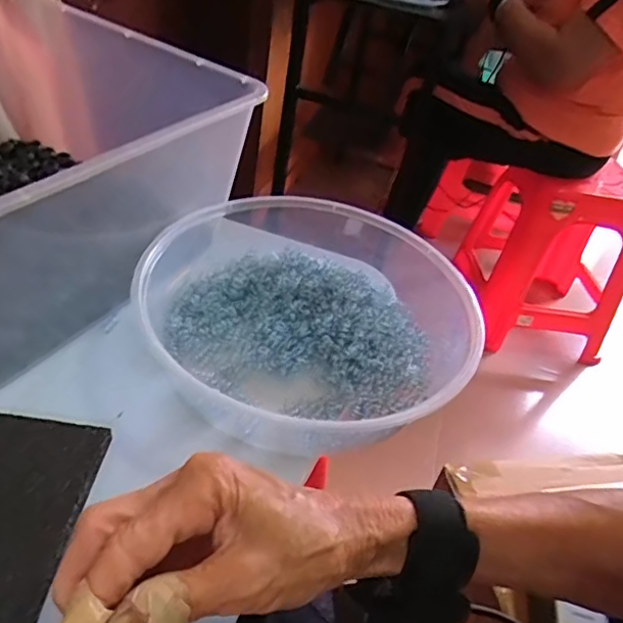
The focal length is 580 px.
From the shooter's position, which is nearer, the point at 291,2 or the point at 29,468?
the point at 29,468

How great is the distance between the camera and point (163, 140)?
1.152ft

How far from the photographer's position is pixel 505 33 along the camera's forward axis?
1380 millimetres

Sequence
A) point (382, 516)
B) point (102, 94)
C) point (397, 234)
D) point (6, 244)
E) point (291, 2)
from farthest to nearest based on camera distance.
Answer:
1. point (291, 2)
2. point (102, 94)
3. point (397, 234)
4. point (6, 244)
5. point (382, 516)

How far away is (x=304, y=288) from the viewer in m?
0.46

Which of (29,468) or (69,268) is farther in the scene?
(69,268)

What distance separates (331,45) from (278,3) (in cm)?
15.3

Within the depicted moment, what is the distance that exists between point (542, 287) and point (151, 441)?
2.03 meters

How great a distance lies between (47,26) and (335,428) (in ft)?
1.62

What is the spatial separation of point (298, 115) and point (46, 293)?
4.427 ft

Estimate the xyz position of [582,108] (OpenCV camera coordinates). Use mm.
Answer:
(649, -485, 1381)

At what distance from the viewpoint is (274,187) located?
164.1 centimetres

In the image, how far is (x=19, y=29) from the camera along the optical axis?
1.758ft

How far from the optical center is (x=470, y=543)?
0.27m

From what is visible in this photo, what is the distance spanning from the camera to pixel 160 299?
434mm

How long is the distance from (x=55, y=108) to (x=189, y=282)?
0.28 metres

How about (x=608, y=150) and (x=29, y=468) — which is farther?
(x=608, y=150)

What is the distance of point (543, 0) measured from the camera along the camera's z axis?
4.364ft

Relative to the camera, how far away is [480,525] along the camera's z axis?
0.907 ft

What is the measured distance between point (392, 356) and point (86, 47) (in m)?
0.47

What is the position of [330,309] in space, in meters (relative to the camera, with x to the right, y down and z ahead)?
(0.014, -0.001, 0.441)

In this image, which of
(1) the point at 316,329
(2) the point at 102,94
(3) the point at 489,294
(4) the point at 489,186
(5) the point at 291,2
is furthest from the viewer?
(4) the point at 489,186

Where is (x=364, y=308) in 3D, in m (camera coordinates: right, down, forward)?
(0.041, -0.002, 0.445)
